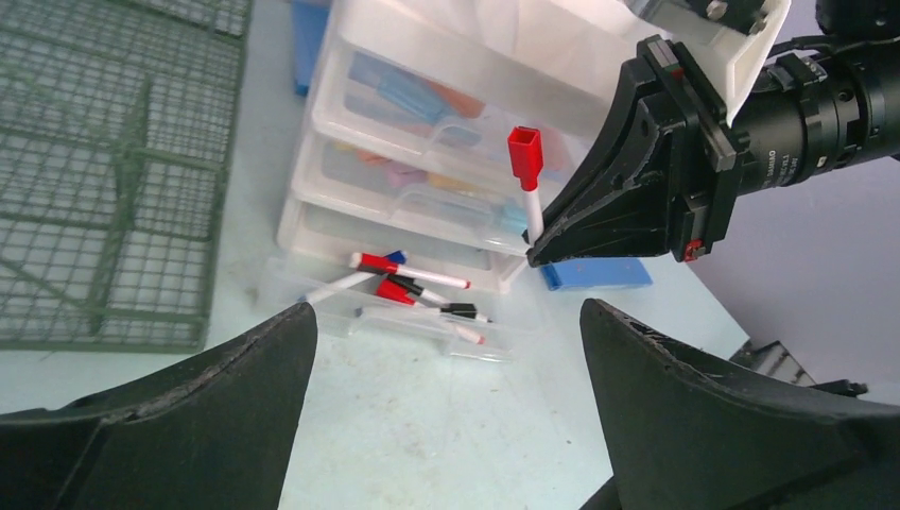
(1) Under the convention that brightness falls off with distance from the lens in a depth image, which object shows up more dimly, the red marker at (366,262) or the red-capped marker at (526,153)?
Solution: The red marker.
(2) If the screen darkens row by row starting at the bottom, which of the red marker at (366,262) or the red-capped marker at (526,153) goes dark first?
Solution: The red marker.
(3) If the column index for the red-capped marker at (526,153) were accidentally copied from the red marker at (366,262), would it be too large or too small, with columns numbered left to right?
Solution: Too small.
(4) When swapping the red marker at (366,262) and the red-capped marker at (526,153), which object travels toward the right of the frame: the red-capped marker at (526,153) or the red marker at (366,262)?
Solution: The red marker.
